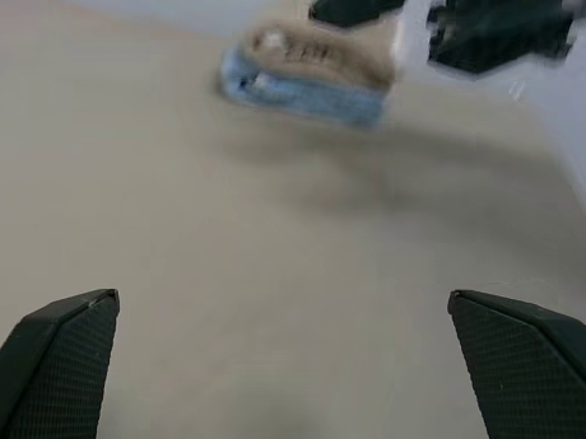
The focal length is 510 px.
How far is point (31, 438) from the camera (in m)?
0.065
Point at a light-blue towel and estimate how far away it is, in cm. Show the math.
Position in the image: (357, 107)
Edges: (220, 70), (380, 117)
Span in the image = sqrt((380 - 220)**2 + (117 - 70)**2) = 167 px
Physical span ~ 15.2 cm
Depth = focal length * physical span / span in the image = 510 * 15.2 / 167 = 46.4 cm
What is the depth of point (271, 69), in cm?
43.6
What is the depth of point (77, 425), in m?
0.080
